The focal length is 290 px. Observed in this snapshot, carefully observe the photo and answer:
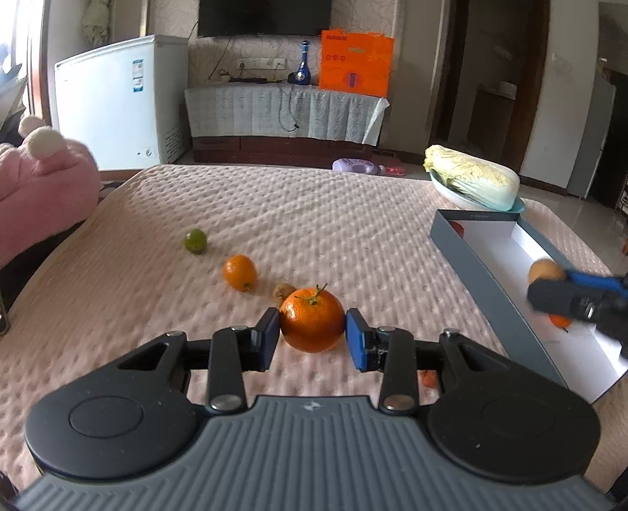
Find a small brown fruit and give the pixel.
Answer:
[283,290]

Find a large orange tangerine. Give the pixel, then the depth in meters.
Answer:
(311, 320), 0.150 meters

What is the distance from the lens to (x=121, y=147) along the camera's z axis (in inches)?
56.74

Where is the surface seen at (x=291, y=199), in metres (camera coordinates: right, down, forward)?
(-0.033, -0.069, 0.435)

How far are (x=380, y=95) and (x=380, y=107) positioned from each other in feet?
0.264

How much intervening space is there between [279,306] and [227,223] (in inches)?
6.33

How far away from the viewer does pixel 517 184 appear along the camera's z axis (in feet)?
1.417

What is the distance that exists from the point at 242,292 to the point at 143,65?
1625 millimetres

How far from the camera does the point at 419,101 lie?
1.877m

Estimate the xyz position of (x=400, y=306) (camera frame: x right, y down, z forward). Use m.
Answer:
(0.084, 0.059, 0.272)

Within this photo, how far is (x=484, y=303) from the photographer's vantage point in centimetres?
26.4

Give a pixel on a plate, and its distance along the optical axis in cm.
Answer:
[451,193], 44.5 cm

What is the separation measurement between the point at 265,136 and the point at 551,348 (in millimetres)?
1746

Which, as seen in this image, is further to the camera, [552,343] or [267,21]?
[267,21]

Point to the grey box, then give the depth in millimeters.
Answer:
[486, 275], 260 millimeters

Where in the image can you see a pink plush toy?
[35, 184]

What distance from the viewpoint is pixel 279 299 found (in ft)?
0.818

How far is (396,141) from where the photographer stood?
206.6 centimetres

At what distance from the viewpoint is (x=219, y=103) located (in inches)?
61.27

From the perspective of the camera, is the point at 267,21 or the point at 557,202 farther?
the point at 557,202

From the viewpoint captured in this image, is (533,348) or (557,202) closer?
(533,348)

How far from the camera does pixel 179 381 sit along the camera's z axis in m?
0.073
